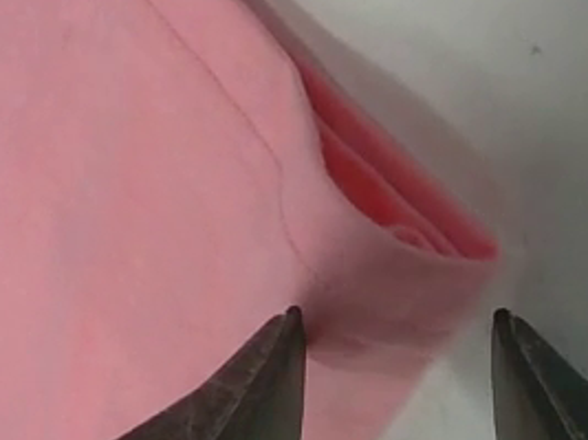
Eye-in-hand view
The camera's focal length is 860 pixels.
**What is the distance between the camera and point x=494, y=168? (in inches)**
5.7 in.

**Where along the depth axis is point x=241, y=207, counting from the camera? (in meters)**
0.189 m.

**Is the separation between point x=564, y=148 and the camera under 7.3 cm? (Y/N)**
N.

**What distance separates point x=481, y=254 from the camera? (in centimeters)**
14.8 cm.

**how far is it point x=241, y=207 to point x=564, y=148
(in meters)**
0.077 m.

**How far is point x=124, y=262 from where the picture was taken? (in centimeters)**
22.1 cm.

